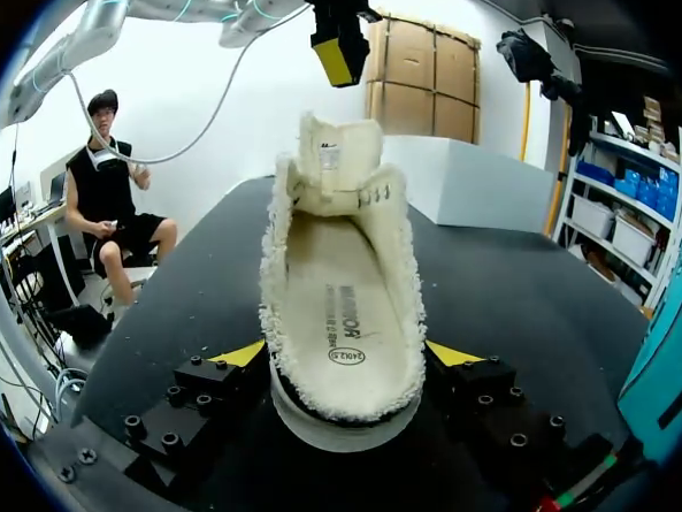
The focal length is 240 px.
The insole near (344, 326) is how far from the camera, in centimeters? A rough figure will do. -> 13 cm
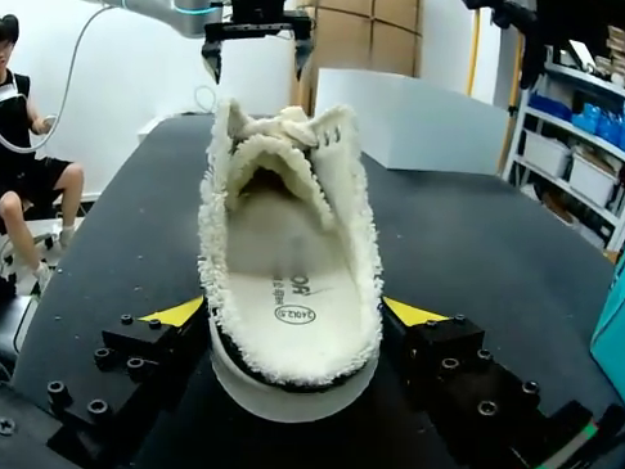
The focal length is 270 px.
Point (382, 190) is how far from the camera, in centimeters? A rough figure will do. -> 32 cm
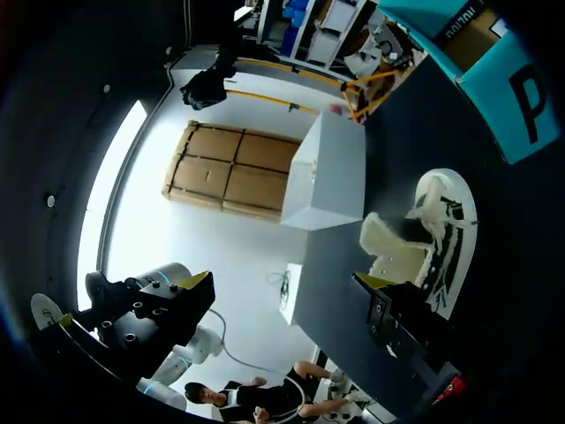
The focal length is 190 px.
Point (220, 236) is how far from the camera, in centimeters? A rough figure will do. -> 154 cm
